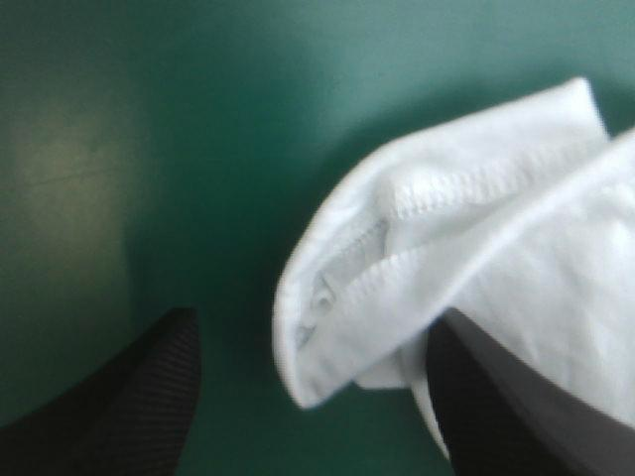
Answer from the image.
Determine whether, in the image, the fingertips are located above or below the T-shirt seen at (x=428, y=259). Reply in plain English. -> The fingertips appear below the T-shirt seen at (x=428, y=259) in the image.
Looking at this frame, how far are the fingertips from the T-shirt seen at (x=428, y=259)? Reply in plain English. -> The separation between the fingertips and the T-shirt seen at (x=428, y=259) measures 3.3 centimeters.
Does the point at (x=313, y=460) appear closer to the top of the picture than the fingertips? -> No.
